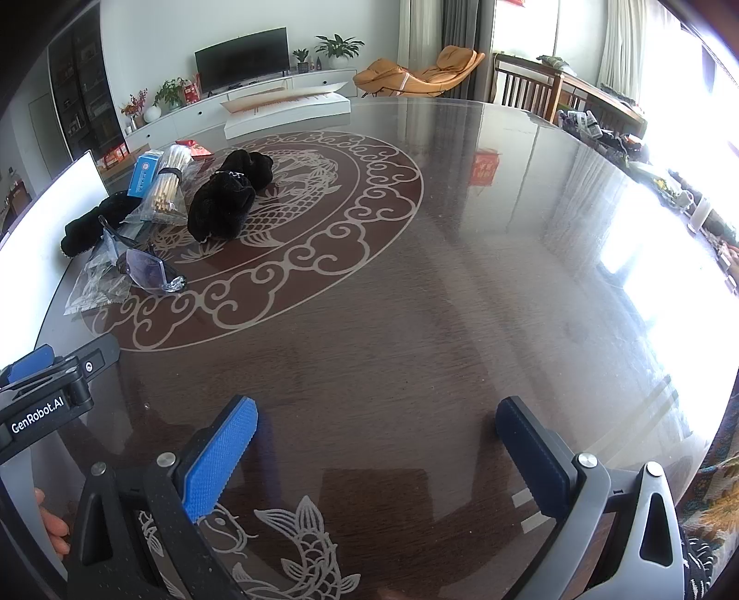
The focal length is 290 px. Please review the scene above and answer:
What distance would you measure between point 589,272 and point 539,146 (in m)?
0.30

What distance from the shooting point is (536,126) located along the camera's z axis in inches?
16.09

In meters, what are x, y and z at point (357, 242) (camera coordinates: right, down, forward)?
(-0.010, -0.047, 0.174)

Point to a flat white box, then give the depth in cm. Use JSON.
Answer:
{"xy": [287, 109], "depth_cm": 34.0}

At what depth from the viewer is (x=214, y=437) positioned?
7.7cm

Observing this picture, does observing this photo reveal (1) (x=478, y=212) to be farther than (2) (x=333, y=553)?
Yes

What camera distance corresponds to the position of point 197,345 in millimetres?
131

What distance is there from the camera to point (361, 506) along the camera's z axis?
9.1cm

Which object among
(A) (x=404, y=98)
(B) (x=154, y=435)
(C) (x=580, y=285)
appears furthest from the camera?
(A) (x=404, y=98)

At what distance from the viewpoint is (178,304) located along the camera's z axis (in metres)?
0.15

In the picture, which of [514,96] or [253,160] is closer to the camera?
[253,160]

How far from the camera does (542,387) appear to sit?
0.382 ft

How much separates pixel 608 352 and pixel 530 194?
16.9 cm

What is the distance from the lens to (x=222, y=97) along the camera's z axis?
1.73m

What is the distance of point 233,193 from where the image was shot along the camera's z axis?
15.9cm

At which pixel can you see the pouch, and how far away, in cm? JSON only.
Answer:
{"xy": [227, 203], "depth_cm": 16.1}

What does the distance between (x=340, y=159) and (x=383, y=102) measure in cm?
30.2

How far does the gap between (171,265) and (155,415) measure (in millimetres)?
115

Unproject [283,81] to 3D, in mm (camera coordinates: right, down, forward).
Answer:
(-816, -2140, 1818)
